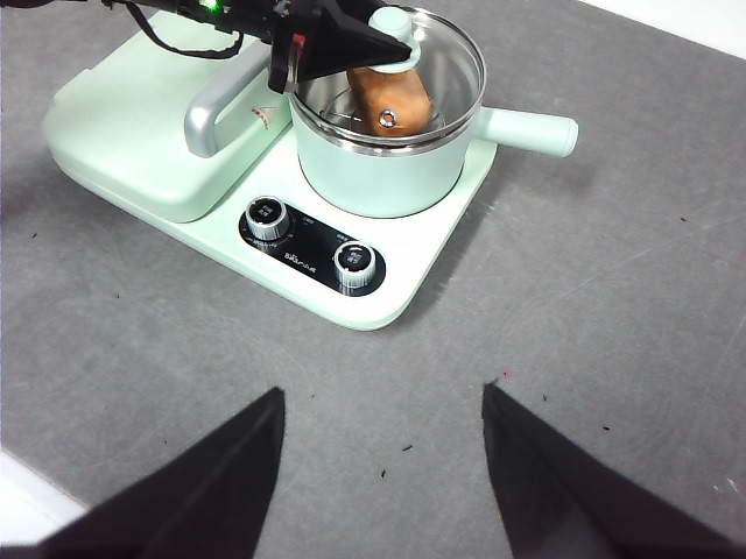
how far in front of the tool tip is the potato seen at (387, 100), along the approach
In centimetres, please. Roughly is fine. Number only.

33

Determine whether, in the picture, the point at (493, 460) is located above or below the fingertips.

below

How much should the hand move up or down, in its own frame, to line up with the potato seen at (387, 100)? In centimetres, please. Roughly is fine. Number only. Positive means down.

-5

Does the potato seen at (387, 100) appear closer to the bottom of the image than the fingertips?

no

